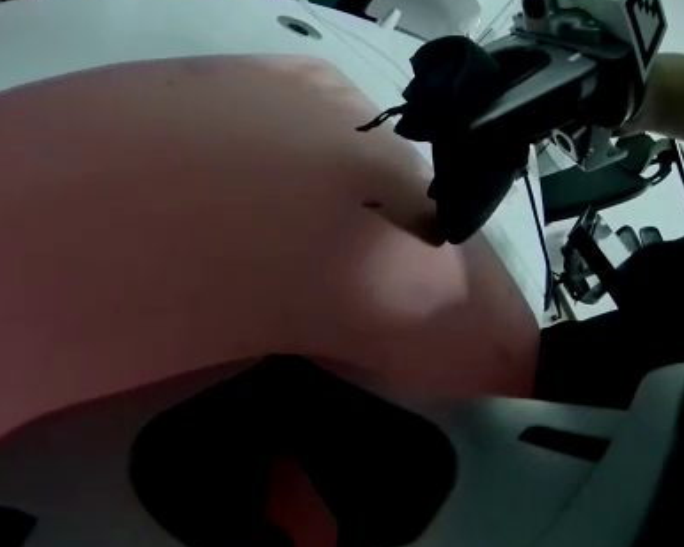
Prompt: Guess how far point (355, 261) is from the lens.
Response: 15.5 centimeters

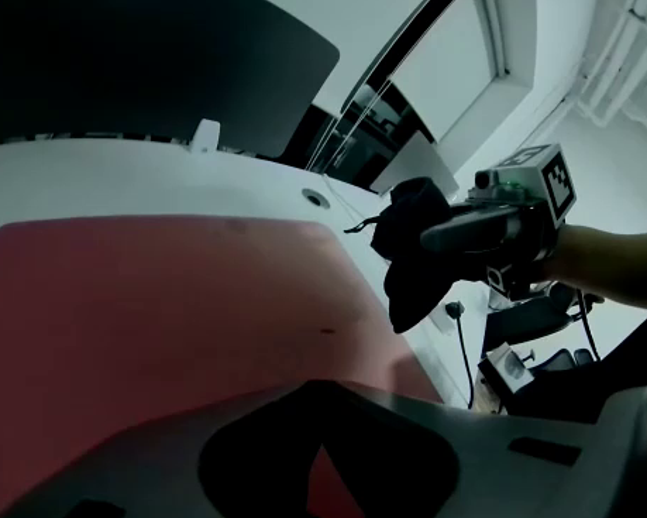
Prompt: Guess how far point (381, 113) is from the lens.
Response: 85.5 centimeters

